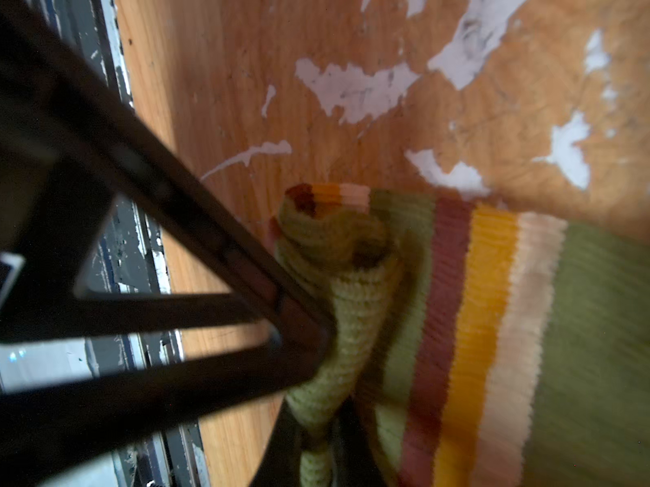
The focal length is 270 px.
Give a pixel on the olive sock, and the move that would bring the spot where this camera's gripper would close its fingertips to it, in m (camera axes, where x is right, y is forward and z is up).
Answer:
(485,321), offset (0.042, -0.028, 0.030)

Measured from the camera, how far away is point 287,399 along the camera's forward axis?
0.255ft

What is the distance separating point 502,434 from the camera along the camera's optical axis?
6.9 cm

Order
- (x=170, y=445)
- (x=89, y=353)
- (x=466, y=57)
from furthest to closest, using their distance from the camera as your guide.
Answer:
(x=89, y=353) > (x=170, y=445) > (x=466, y=57)

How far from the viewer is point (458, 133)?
2.75 inches

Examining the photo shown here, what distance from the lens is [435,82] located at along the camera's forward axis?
0.070 metres

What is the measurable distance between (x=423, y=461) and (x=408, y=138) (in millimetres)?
85

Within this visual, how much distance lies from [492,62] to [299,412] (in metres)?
0.095

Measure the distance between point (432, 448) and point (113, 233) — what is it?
7.71 inches

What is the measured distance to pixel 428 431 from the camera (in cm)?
7.8

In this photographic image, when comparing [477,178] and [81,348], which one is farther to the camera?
[81,348]

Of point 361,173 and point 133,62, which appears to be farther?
point 133,62

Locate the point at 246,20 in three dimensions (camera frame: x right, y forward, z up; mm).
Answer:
(-27, 92, 73)

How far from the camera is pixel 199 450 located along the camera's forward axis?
166mm

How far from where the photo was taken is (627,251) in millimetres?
54

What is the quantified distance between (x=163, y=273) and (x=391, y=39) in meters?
0.150

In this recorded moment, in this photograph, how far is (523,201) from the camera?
6.6 centimetres

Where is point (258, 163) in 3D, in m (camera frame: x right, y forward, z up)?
(-0.025, 0.101, 0.028)
